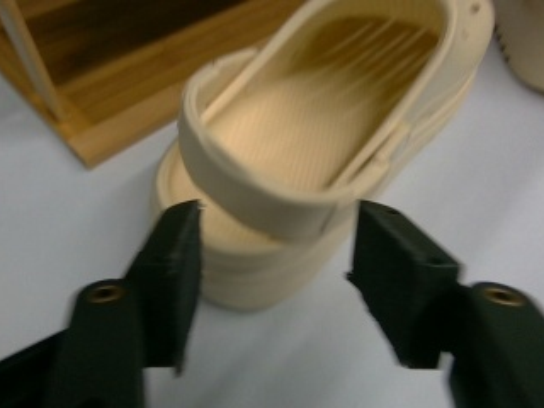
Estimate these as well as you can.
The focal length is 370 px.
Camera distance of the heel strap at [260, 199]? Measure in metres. The depth is 0.125 m.
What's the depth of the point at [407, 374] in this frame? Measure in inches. Depth: 6.6 in.
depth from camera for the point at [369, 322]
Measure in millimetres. About 178 mm from the camera.
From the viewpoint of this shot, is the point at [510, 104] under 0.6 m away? yes
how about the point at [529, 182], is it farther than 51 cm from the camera no
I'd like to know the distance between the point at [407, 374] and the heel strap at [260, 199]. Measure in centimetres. 10.8 cm or so.
